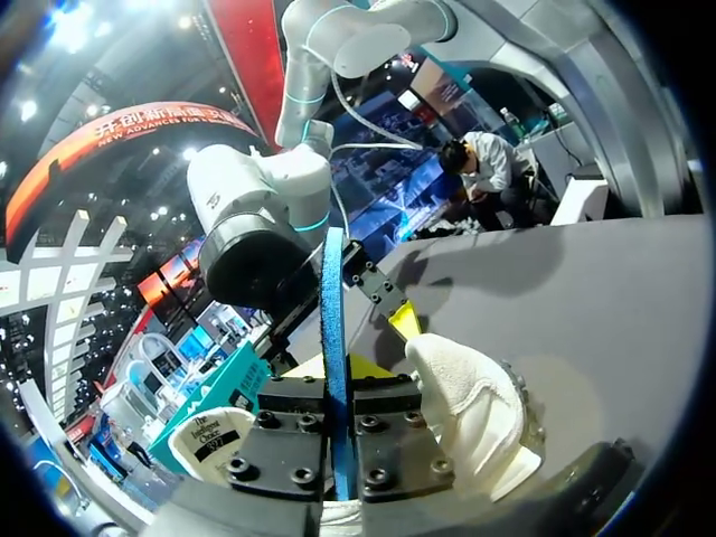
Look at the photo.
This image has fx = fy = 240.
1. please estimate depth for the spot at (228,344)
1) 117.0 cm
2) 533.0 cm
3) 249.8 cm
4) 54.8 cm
2) 533.0 cm
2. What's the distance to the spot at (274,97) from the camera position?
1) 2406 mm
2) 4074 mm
2) 4074 mm
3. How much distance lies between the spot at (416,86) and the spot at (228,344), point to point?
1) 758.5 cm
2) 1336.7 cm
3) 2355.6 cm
1) 758.5 cm
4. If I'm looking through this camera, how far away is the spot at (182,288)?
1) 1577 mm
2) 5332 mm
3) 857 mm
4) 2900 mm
2) 5332 mm
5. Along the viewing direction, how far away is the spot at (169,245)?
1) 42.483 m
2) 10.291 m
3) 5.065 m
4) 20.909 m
3) 5.065 m
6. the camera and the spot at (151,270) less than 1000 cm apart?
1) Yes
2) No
1) Yes
